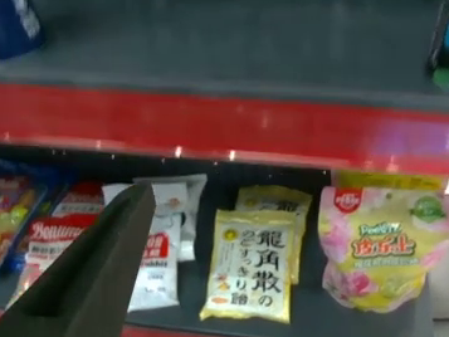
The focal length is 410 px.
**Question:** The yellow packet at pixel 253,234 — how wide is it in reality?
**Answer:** ~12.3 centimetres

